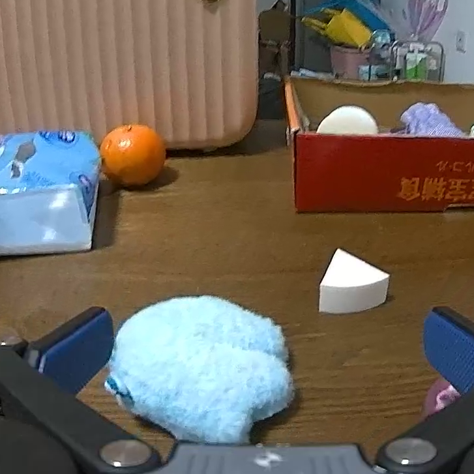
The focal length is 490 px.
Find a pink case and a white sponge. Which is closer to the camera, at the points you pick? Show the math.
Pink case: pixel (103, 28), depth ~ 45.5 cm
White sponge: pixel (354, 287), depth ~ 28.5 cm
Comparison: 28.5 < 45.5
Closer to the camera: white sponge
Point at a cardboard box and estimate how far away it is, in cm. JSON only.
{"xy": [339, 172], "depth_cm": 39.3}
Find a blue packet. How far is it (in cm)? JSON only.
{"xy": [35, 199], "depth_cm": 32.6}
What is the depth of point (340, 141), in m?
0.381
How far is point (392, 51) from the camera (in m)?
2.023
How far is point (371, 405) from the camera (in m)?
0.223
